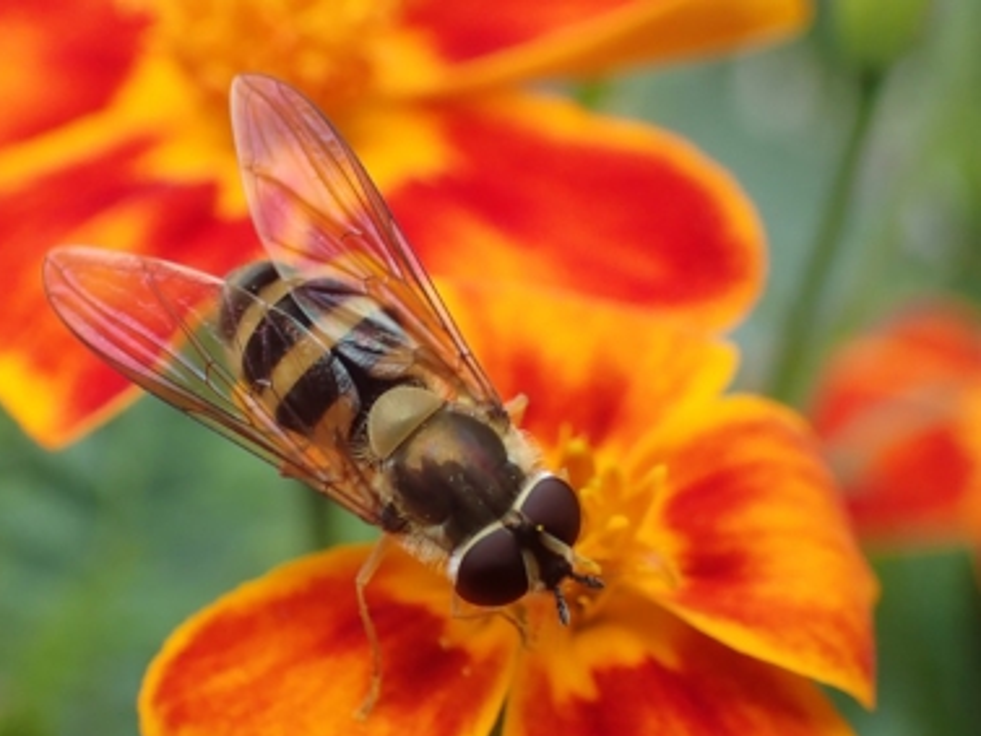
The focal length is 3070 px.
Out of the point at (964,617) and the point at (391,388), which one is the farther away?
point at (964,617)

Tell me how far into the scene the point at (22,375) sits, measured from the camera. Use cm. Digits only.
6.4

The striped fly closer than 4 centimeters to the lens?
no

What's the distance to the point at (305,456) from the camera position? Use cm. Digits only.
6.0

